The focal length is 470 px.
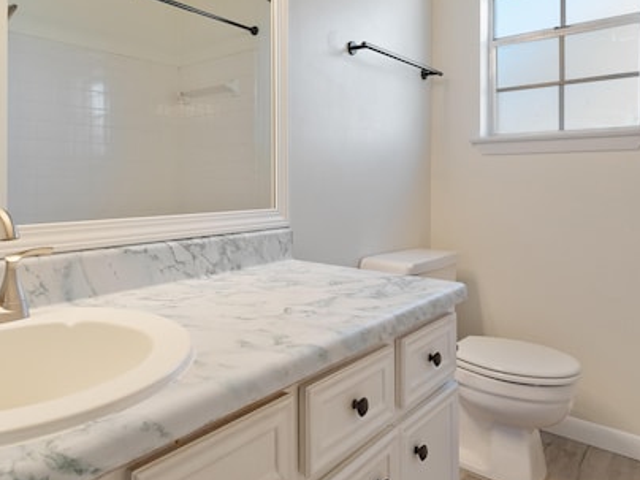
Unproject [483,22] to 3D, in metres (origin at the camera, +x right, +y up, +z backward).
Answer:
(0.76, 1.02, -2.22)

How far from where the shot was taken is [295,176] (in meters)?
1.54

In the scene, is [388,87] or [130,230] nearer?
[130,230]

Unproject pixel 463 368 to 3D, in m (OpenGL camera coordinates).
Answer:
(0.50, -0.45, -1.80)

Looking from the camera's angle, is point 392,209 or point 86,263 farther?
point 392,209

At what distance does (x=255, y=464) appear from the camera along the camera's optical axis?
65 centimetres

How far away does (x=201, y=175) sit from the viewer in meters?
1.30

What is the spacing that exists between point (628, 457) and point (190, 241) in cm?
192

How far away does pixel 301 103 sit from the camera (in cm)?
154

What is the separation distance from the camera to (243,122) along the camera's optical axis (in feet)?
4.62

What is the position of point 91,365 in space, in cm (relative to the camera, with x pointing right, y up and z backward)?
(-38, -21, -76)

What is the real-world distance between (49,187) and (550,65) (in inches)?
83.6

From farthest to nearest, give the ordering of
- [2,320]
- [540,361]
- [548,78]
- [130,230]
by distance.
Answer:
[548,78]
[540,361]
[130,230]
[2,320]

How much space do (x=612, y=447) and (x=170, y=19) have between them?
2.26 metres

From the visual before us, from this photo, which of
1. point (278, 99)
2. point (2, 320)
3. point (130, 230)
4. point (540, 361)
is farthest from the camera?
point (540, 361)

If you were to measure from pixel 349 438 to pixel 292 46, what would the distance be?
117cm

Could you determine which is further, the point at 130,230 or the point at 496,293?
the point at 496,293

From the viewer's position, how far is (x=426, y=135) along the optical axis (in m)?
2.33

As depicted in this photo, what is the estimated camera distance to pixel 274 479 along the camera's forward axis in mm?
687

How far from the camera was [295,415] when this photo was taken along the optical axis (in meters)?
0.73

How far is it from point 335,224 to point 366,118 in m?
0.47

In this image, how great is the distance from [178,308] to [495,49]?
2058 millimetres

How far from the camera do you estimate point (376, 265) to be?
186 centimetres
